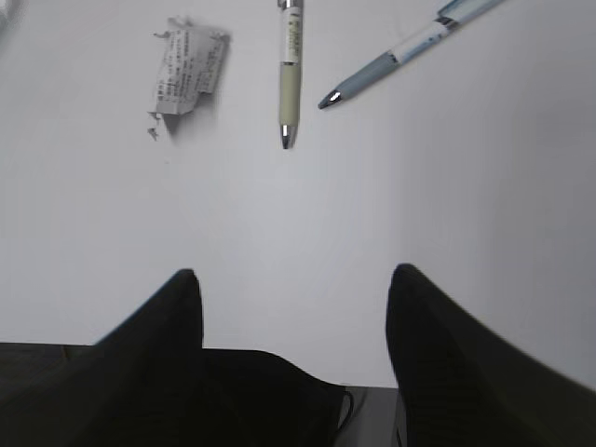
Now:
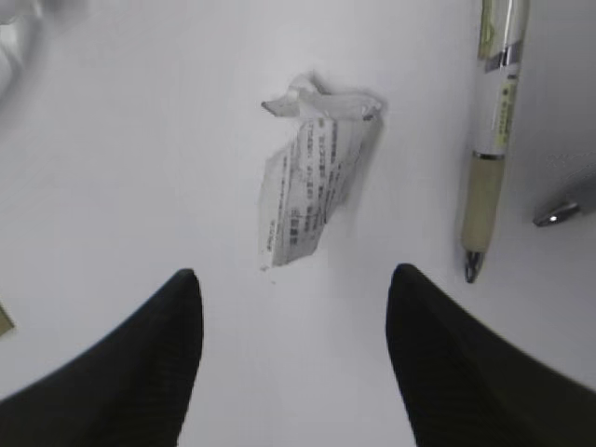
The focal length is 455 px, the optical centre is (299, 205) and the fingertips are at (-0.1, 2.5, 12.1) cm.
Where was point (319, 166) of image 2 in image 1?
[176, 55]
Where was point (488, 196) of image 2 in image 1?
[288, 89]
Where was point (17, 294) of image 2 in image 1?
out of view
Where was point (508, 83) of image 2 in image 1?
[292, 18]
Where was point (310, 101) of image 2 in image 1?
[177, 25]
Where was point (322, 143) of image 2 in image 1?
[179, 43]
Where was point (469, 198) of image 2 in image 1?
[279, 91]
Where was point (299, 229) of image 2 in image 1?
[163, 91]
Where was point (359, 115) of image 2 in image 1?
[207, 35]
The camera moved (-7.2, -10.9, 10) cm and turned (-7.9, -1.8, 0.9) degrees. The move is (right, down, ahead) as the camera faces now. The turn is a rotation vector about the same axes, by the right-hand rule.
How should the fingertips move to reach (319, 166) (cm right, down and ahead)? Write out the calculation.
Match in image 1: (176, 55)
Lens distortion: small
Without the rotation = (176, 55) rotated by (7.9, 1.8, -0.9) degrees = (182, -15)
Disparity in y = -15 − 166 = -181 px
Pixels from centre = -15 − 205 = -220 px
Depth = (focal length × move down − pixels from centre × move ahead) ÷ disparity = (455 × (-10.9) − (-220) × 10) ÷ (-181) = (-4959.5 − (-2200)) ÷ (-181) = -2759.5 ÷ (-181) = 15.2 cm
Right of the camera = (x − centre x) × depth ÷ focal length = (319 − 299) × 15.2 ÷ 455 = 0.7 cm
Down from the camera = (y − centre y) × depth ÷ focal length = (166 − 205) × 15.2 ÷ 455 = -1.3 cm
From the fingertips = (right, down, depth) − fingertips = (0.7, -1.3, 15.2) − (-0.1, 2.5, 12.1) = (0.8, -3.8, 3.1) cm
Between the fingers? no
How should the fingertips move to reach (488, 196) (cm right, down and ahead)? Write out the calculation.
Match in image 1: (288, 89)
Lens distortion: small
Without the rotation = (288, 89) rotated by (7.9, 1.8, -0.9) degrees = (300, 19)
Disparity in x = 300 − 488 = -188 px
Pixels from centre = 300 − 299 = 1 px
Depth = (focal length × move right − pixels from centre × move ahead) ÷ disparity = (455 × (-7.2) − 1 × 10) ÷ (-188) = (-3276 − 10) ÷ (-188) = -3286 ÷ (-188) = 17.5 cm
Right of the camera = (x − centre x) × depth ÷ focal length = (488 − 299) × 17.5 ÷ 455 = 7.3 cm
Down from the camera = (y − centre y) × depth ÷ focal length = (196 − 205) × 17.5 ÷ 455 = -0.3 cm
From the fingertips = (right, down, depth) − fingertips = (7.3, -0.3, 17.5) − (-0.1, 2.5, 12.1) = (7.4, -2.8, 5.4) cm
Between the fingers? no
